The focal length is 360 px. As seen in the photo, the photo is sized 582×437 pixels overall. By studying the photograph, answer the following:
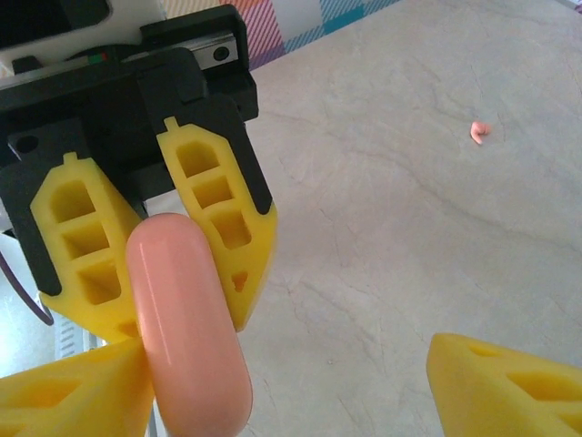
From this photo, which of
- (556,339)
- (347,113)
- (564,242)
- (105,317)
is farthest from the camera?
(347,113)

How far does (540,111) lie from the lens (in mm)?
451

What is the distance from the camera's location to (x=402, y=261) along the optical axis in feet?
1.299

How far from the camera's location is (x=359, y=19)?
65.2 cm

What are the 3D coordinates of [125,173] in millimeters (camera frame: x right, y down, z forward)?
(-60, -17, 131)

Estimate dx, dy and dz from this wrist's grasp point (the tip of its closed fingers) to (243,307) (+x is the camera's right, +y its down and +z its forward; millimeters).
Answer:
(-14, -11, 7)

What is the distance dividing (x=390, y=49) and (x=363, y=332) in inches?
18.17

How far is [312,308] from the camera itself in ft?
1.294

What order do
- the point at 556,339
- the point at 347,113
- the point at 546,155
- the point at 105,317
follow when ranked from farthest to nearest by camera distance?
the point at 347,113 → the point at 546,155 → the point at 556,339 → the point at 105,317

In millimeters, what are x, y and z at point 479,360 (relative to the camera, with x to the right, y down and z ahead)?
(40, 29, 74)

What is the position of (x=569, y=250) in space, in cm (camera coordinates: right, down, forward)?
(28.6, 3.1, 35.7)

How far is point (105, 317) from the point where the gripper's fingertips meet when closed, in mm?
52

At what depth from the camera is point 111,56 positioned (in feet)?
0.361

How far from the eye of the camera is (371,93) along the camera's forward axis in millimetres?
545

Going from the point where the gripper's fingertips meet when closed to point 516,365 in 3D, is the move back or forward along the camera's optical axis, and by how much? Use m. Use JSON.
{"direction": "back", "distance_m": 0.022}

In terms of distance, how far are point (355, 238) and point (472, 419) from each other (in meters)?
0.356

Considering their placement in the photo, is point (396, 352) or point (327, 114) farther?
point (327, 114)

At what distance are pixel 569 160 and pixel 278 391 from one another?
1.361 feet

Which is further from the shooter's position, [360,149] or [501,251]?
[360,149]

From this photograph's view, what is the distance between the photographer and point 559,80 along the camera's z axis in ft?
1.534

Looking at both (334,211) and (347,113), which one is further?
(347,113)

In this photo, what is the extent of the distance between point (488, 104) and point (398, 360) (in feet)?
1.182

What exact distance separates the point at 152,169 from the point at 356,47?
575mm

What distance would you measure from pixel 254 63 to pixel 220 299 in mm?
704

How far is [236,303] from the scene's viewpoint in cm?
10.0

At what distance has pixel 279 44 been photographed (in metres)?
0.696

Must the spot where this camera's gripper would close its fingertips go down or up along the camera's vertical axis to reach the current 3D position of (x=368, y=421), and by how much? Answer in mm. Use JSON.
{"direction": "down", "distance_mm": 150}
